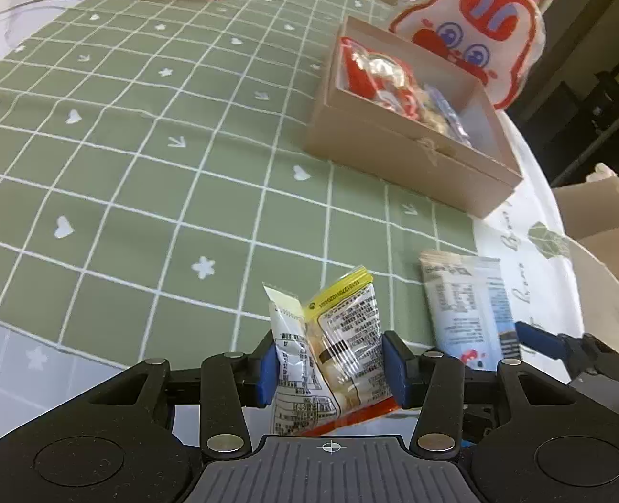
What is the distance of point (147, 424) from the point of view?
63 millimetres

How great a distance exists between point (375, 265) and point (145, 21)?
394 mm

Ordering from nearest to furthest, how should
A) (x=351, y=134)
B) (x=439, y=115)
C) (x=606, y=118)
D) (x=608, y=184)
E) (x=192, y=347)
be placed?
(x=192, y=347) < (x=351, y=134) < (x=439, y=115) < (x=608, y=184) < (x=606, y=118)

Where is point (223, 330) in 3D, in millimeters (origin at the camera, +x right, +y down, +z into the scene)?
(-48, 44, 193)

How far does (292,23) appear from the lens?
17.16 inches

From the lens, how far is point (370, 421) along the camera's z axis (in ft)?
0.617

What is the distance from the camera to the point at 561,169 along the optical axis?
6.054 feet

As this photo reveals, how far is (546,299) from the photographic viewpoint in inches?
11.88

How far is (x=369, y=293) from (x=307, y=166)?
0.174 m

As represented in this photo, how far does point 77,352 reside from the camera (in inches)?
6.18

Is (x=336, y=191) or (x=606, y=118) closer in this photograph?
(x=336, y=191)

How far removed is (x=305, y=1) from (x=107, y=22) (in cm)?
33.2

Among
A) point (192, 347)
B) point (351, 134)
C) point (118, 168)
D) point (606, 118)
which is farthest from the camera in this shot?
point (606, 118)

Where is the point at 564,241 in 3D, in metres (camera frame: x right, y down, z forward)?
(0.315, -0.013, 0.363)

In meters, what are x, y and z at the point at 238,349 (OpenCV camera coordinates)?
(-0.040, 0.054, 0.190)

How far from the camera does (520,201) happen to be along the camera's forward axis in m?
0.382

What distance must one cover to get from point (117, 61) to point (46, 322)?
0.264 m

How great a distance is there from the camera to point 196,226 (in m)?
0.221

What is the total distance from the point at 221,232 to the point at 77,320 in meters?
0.106

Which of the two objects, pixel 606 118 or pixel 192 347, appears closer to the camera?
pixel 192 347

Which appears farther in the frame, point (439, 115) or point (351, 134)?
point (439, 115)

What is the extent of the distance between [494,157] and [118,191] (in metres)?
0.348

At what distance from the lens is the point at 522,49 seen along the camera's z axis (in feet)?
1.211
